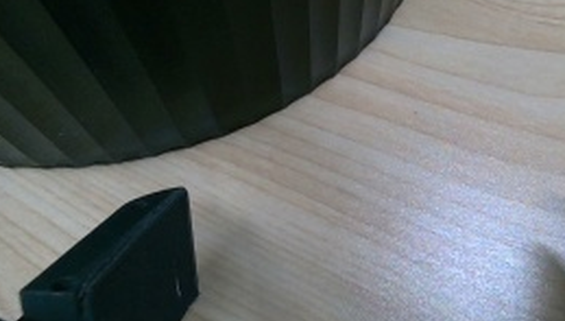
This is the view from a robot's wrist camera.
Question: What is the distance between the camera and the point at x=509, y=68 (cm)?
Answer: 12.3 centimetres

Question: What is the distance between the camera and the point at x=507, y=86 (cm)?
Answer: 12.0 centimetres

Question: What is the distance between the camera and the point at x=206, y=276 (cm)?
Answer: 10.4 centimetres

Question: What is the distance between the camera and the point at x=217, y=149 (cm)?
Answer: 12.0 centimetres

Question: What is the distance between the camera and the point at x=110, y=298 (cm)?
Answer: 6.4 centimetres

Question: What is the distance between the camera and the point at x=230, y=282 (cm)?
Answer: 10.2 centimetres

